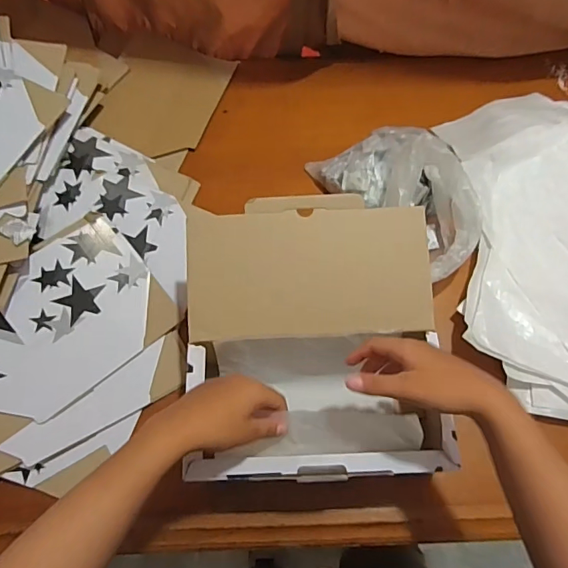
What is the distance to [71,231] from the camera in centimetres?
63.4

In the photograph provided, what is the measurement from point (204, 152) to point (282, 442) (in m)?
0.494

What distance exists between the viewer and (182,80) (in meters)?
0.808

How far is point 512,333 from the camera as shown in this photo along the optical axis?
58.2 cm

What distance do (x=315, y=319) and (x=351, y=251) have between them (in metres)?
0.089

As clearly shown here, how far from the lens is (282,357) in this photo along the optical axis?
1.796ft

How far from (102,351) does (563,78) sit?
885 mm

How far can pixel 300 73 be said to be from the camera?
2.719 feet

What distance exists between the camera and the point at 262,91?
811mm

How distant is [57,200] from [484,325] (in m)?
0.612

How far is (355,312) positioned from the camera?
1.718 ft

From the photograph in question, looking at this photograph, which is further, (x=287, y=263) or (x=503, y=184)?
(x=503, y=184)

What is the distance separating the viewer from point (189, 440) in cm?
39.1

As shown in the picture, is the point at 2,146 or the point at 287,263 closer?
the point at 287,263

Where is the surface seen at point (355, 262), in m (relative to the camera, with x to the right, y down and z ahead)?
(0.082, -0.024, 0.528)

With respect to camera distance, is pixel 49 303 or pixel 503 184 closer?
pixel 49 303

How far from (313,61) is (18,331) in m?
0.670

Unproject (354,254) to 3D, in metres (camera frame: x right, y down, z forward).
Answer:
(0.081, -0.033, 0.529)

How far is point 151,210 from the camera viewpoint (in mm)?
676

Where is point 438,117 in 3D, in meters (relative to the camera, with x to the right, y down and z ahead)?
(0.261, -0.283, 0.782)

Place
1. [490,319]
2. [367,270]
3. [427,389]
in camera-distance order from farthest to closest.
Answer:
[490,319], [367,270], [427,389]

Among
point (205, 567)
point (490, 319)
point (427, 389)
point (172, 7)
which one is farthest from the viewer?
point (205, 567)

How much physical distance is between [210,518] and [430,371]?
329 mm
